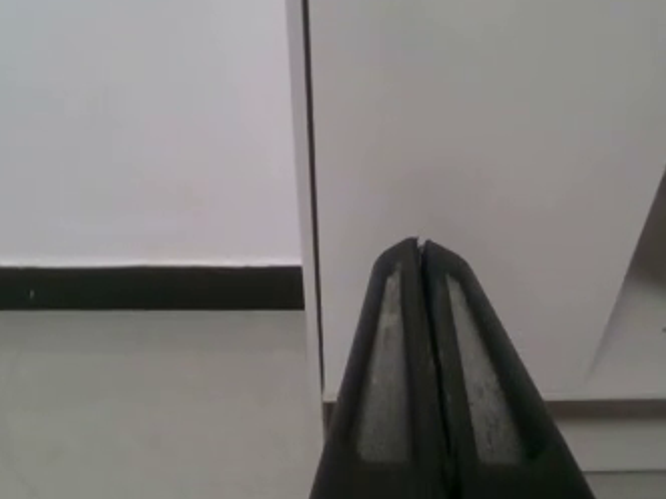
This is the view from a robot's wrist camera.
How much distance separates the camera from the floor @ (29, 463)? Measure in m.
0.610 metres
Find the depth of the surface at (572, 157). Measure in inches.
15.0 inches
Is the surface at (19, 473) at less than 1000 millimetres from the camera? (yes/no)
Yes
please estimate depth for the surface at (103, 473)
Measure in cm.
60.2 centimetres
